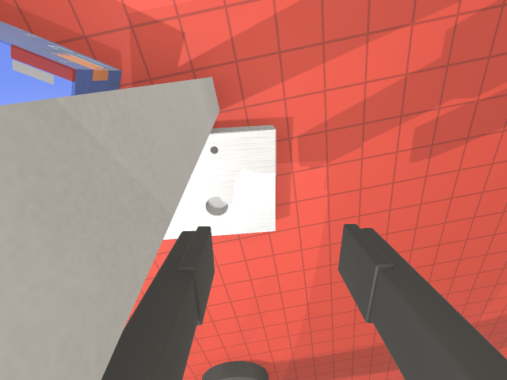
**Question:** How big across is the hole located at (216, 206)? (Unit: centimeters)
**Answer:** Approx. 1.6 cm

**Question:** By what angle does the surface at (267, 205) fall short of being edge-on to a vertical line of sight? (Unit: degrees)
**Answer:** Approx. 90°

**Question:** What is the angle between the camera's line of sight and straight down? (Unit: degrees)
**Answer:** Approx. 28°

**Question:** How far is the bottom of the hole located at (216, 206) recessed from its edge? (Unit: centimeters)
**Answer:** Approx. 1.0 cm

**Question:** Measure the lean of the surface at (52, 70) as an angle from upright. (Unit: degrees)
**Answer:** Approx. 90°

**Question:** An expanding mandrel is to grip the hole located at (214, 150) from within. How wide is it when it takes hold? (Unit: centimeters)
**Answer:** Approx. 0.5 cm

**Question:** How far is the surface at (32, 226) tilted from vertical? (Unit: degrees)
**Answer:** Approx. 0°

